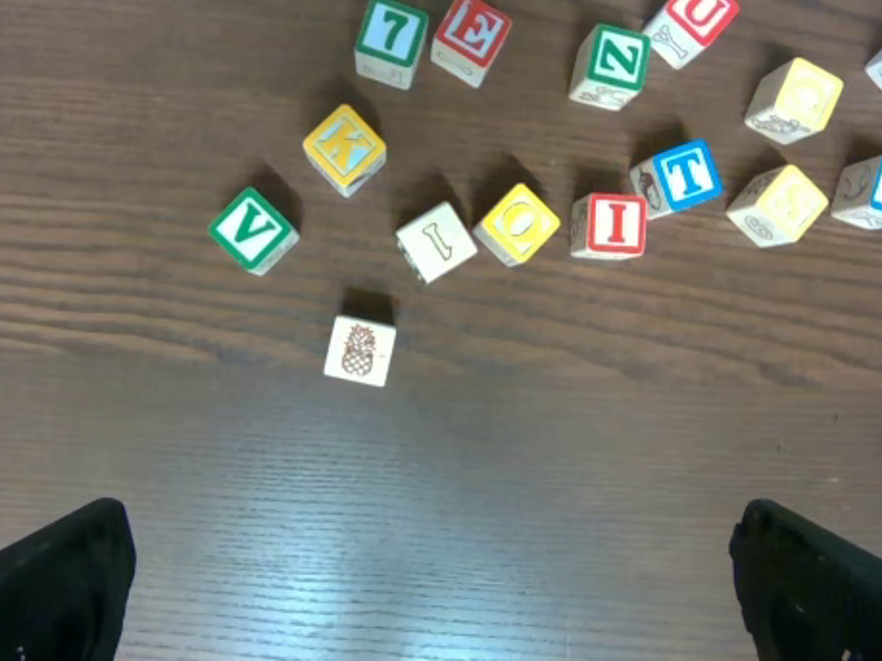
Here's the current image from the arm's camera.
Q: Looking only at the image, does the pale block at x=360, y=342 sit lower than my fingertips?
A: No.
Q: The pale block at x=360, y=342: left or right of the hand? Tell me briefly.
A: Looks like left.
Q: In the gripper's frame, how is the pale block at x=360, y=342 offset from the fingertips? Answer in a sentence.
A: The gripper should go 1.3 inches to the left, 2.9 inches down and 7.7 inches forward.
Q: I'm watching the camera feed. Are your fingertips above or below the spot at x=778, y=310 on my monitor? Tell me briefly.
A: The fingertips appear below the spot at x=778, y=310 in the shot.
